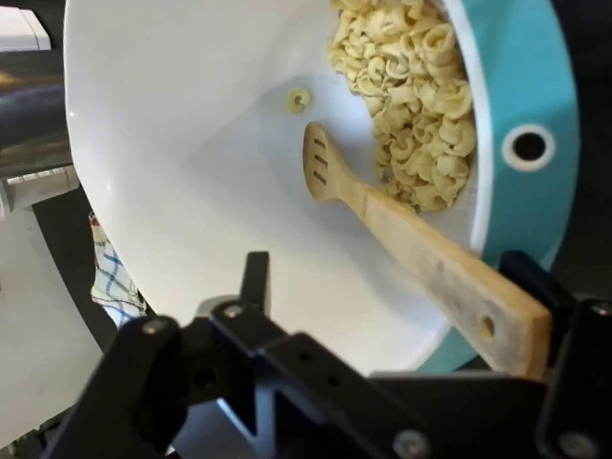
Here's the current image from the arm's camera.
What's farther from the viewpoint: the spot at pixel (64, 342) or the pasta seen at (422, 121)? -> The spot at pixel (64, 342) is the farther one.
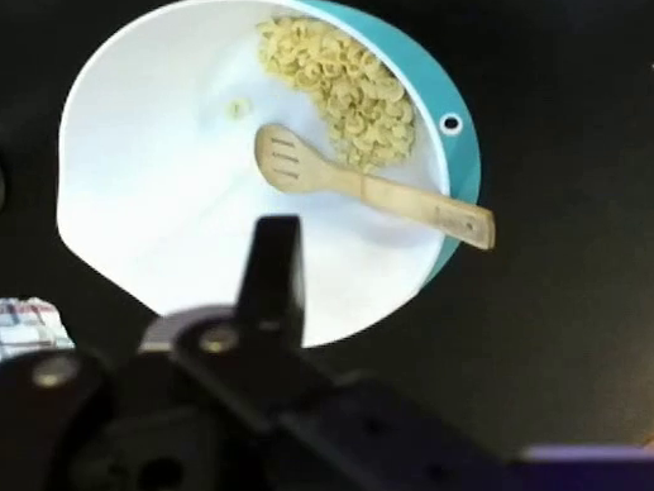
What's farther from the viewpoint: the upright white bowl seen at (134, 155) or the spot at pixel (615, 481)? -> The upright white bowl seen at (134, 155) is the farther one.
